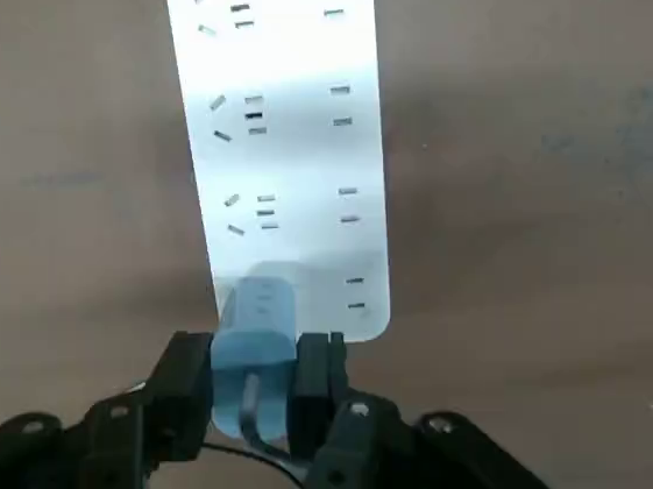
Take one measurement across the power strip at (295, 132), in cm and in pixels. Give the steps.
True size ≈ 7.9 cm
Edge pixels: (190, 139), (379, 128)
Size in pixels = √((379 − 190)² + (139 − 128)²) = 189 px
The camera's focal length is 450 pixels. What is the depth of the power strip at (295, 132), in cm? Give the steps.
Distance = focal length × true size / size in pixels = 450 × 7.9 / 189 = 18.8 cm
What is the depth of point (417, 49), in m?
0.19
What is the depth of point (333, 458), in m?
0.09
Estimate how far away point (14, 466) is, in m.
0.08
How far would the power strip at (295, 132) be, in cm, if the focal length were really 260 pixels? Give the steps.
Distance = focal length × true size / size in pixels = 260 × 7.9 / 189 = 10.9 cm
